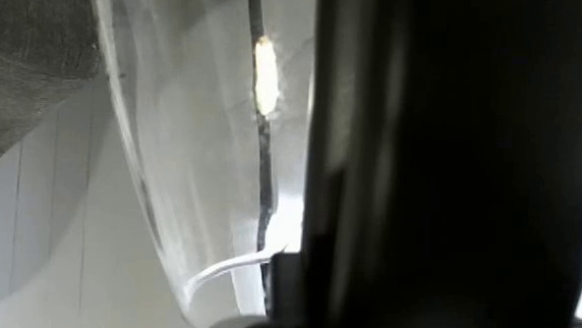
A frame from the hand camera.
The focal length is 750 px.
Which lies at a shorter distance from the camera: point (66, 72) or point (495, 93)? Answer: point (495, 93)
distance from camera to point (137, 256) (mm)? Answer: around 1760 mm
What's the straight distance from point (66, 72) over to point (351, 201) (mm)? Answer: around 896 mm
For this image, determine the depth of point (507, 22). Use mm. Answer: around 95 mm
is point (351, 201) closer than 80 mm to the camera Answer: no
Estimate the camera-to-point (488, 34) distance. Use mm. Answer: around 95 mm
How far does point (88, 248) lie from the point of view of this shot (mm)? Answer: around 1693 mm
